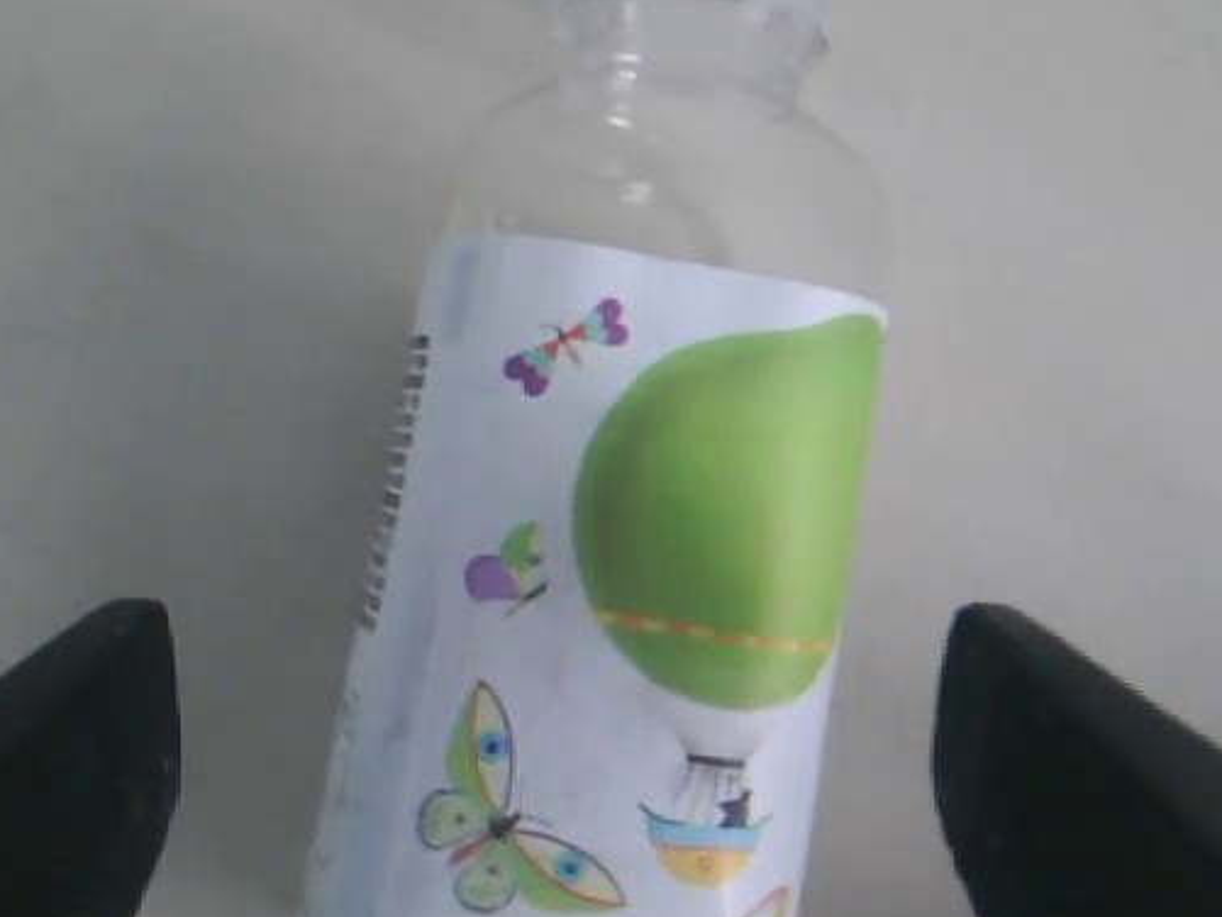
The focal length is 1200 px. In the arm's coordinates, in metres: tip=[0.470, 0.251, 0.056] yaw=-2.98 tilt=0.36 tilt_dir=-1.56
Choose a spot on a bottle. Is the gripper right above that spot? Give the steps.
Bottle: at (571, 786)
Where the gripper would land: (558, 657)
Error right in the picture ≈ 0.002 m
Error up in the picture ≈ -0.013 m
Picture right, in the arm's axes = (cos(yaw), sin(yaw)) = (cos(-2.98), sin(-2.98)) = (-0.987, -0.161)
Picture up, in the arm's axes = (-sin(yaw), cos(yaw)) = (0.161, -0.987)
Move = error right × picture right + error up × picture up = 0.002 × (-0.987, -0.161) + (-0.013) × (0.161, -0.987) = (-0.004, 0.013) m
New position = tip + move = (0.470, 0.251) + (-0.004, 0.013) = (0.466, 0.264) m
Distance to move = √((-0.004)² + 0.013²) = 0.014 m
Lined up (within 0.02 m)? 0.014 < 0.02, so yes
